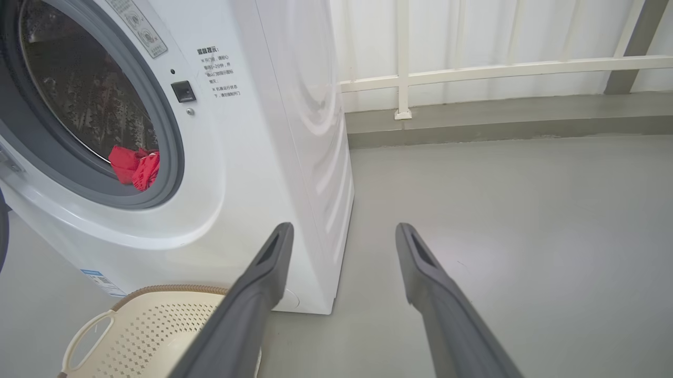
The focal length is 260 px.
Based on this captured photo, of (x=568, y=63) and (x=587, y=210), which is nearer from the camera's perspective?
(x=587, y=210)

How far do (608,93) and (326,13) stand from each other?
3.796 feet

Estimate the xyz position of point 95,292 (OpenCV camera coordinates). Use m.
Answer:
(-0.663, 0.223, 0.686)

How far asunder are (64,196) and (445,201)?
2.778ft

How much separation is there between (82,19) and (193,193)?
218mm

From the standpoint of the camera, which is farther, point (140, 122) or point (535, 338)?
point (140, 122)

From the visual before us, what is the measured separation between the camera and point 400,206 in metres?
0.77

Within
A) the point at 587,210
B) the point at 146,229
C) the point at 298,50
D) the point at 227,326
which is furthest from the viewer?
the point at 587,210

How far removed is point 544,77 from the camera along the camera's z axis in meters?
0.99

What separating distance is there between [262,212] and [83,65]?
1.914ft

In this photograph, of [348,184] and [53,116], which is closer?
[53,116]

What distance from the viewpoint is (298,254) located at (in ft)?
1.27

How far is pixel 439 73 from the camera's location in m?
1.01

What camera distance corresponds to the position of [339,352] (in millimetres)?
472

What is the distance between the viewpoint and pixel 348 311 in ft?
1.75

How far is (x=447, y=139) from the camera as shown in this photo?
3.300ft

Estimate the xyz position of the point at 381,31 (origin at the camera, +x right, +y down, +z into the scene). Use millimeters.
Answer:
(179, -704, 994)

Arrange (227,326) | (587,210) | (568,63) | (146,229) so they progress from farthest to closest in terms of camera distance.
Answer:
1. (568,63)
2. (587,210)
3. (146,229)
4. (227,326)

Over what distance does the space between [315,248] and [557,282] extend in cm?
49.0

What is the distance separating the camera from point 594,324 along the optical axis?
42.6cm

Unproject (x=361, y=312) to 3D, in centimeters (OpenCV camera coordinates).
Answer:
(5.2, 20.8, 52.6)

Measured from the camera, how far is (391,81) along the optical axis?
3.450 feet

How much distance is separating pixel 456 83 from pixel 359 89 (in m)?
0.41
